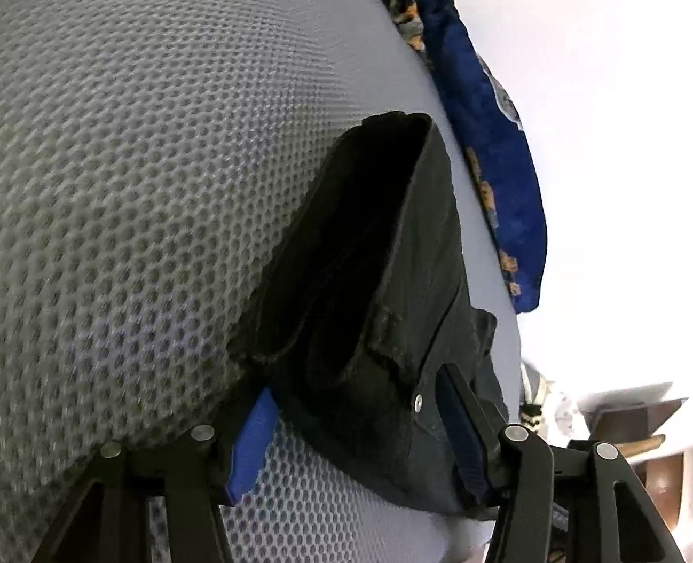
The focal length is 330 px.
Query: So how far away from us is point (320,190) in this picture?
Result: 0.142 meters.
Query: What's the straight distance from point (320,190) over to point (134,462)?
Result: 0.126 meters.
Query: Is point (134,462) at a shallower depth than point (439,329)? Return a boolean.
Result: True
Query: From point (439,329), how far is point (569,253)?
Result: 0.726 meters.
Query: Taking depth into account, what's the distance between point (636,296) and point (372,92)?
Result: 1.029 meters.
Query: Compute the depth of point (569,253) in camera coordinates.
Result: 0.686 meters.
Query: does point (636,296) sit closer to the lens than point (372,92) does
Return a boolean.
Result: False
